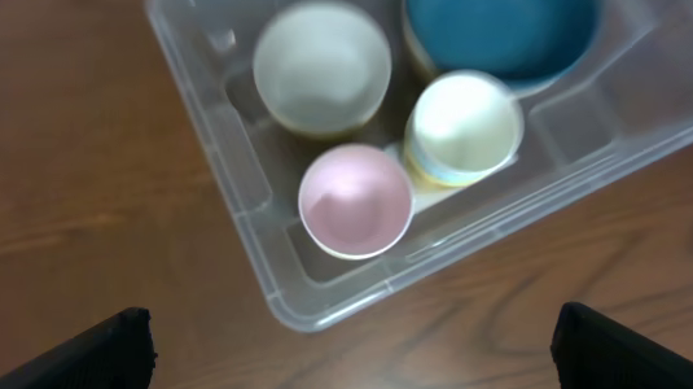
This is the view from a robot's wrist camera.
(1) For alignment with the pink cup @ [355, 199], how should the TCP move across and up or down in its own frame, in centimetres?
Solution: It's 0.8 centimetres right and 7.3 centimetres down.
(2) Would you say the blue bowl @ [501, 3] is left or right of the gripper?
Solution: Pretty sure it's right.
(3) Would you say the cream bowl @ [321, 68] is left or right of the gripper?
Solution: Pretty sure it's left.
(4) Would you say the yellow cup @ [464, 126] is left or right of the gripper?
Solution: Pretty sure it's right.
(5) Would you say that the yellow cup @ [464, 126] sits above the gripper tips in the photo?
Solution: Yes.
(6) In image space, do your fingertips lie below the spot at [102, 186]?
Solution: Yes.
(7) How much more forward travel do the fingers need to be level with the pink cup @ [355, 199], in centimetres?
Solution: Approximately 19.2 centimetres.
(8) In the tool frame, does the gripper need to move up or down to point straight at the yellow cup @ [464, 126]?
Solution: It's down in the gripper's frame.
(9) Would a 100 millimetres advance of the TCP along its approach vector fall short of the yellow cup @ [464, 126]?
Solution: Yes.
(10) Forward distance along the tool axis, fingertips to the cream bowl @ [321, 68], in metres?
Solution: The cream bowl @ [321, 68] is 0.353 metres ahead.
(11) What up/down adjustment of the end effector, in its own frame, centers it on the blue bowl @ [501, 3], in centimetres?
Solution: Move 4.5 centimetres up.
